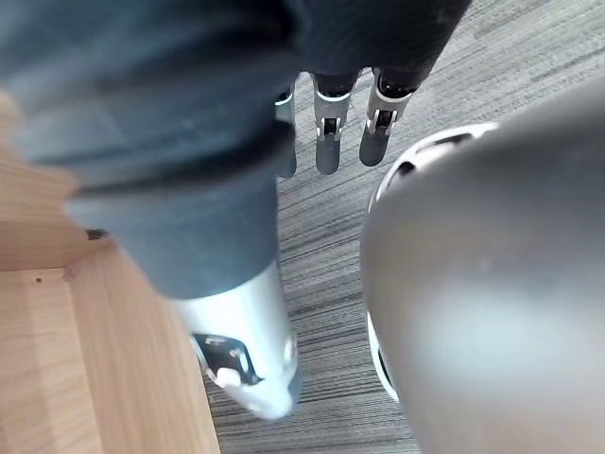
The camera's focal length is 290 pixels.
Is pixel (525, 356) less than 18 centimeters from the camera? yes
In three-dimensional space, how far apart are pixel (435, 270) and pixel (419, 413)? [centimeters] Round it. Around 7 centimeters, point to point.
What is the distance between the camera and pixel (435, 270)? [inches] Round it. That's 3 inches.
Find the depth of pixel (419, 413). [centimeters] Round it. It's 11 centimeters away.
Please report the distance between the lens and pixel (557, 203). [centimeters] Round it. Roughly 8 centimeters.
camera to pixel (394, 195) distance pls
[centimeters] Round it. I'd say 10 centimeters.
